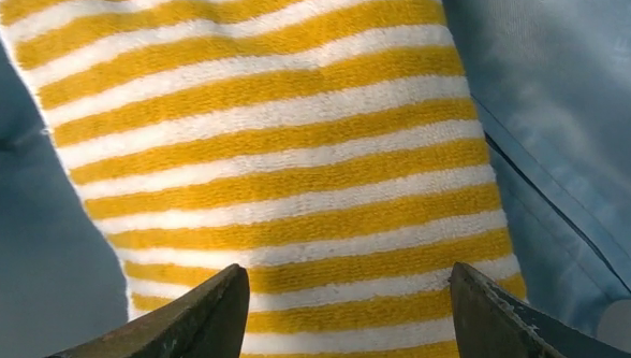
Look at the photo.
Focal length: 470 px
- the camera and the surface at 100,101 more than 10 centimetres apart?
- yes
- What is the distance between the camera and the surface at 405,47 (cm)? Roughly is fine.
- 15 centimetres
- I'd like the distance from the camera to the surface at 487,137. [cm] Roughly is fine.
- 19 centimetres
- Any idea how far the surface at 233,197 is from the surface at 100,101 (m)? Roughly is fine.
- 0.06 metres
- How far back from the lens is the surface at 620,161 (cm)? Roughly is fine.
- 17 centimetres
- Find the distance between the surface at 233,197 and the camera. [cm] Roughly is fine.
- 16 centimetres
